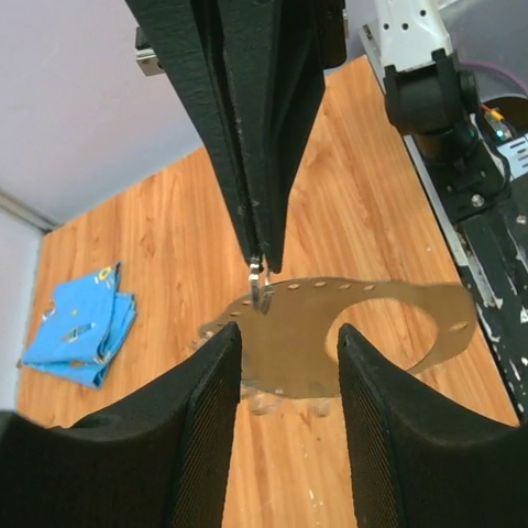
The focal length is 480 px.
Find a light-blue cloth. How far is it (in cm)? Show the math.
Location: (86, 325)
Endpoints: (61, 376), (111, 266)
Apparent span = √((111 − 61)² + (376 − 266)²) = 121 px
True span ≈ 18.7 cm
Distance = focal length × true span / apparent span = 480 × 18.7 / 121 = 74.2 cm
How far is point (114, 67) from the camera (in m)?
0.746
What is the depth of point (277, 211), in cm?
15.1
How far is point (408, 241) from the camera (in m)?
0.550
